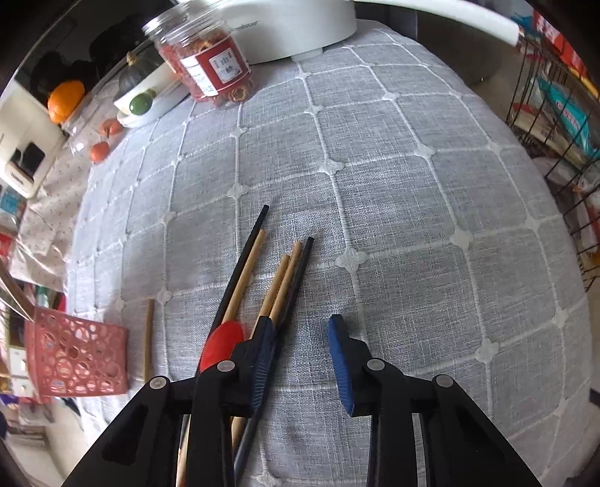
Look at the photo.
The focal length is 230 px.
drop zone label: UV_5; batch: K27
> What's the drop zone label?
UV_5
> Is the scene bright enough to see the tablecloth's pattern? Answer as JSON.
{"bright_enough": true}
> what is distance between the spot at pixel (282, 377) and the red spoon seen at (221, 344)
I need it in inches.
1.6
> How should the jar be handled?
Grip it gently around its sides and keep it upright.
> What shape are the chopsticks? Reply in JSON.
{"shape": "long and thin"}
